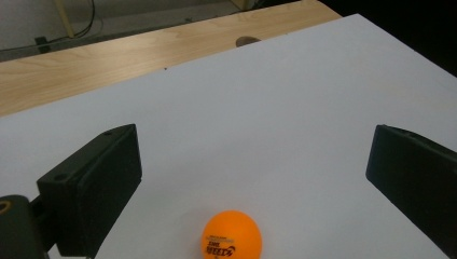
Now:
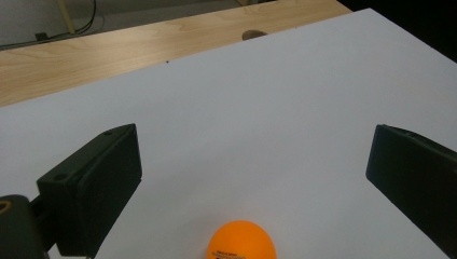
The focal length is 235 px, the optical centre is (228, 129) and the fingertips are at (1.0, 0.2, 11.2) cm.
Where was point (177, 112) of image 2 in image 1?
[174, 116]
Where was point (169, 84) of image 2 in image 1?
[167, 90]
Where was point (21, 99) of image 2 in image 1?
[31, 105]
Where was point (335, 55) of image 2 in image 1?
[324, 60]
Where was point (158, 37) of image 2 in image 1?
[157, 44]
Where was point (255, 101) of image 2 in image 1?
[248, 105]
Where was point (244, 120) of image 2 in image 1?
[237, 122]
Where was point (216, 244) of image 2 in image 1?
[209, 230]
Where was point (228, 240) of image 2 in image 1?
[219, 226]
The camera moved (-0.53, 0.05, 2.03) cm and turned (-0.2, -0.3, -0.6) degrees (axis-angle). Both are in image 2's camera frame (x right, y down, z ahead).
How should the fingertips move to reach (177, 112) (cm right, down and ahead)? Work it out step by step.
In image 1: (174, 116)
Lens distortion: small
Without the rotation = (174, 116) rotated by (0.2, 0.3, 0.6) degrees = (175, 115)
Disparity in y = 115 - 112 = 3 px, too small to triangulate
Depth by eye ≈ 21.3 cm
Right of the camera = (x - centre x) · depth / focal length = (177 - 228) · 21.3 / 235 = -4.6 cm
Down from the camera = (y - centre y) · depth / focal length = (112 - 129) · 21.3 / 235 = -1.5 cm
Offset = (right, down, depth) - fingertips = (-4.6, -1.5, 21.3) - (1.0, 0.2, 11.2) = (-5.6, -1.7, 10.1) cm
If I closed now, would that point be between the fingertips? no
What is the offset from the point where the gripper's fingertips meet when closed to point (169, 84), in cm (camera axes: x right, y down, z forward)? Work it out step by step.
In image 1: (167, 90)
Lens distortion: small
Without the rotation = (167, 90) rotated by (0.2, 0.3, 0.6) degrees = (169, 89)
Disparity in y = 89 - 84 = 5 px, too small to triangulate
Depth by eye ≈ 23.1 cm
Right of the camera = (x - centre x) · depth / focal length = (169 - 228) · 23.1 / 235 = -5.8 cm
Down from the camera = (y - centre y) · depth / focal length = (84 - 129) · 23.1 / 235 = -4.4 cm
Offset = (right, down, depth) - fingertips = (-5.8, -4.4, 23.1) - (1.0, 0.2, 11.2) = (-6.8, -4.6, 11.9) cm
If I closed now, would that point be between the fingertips? no
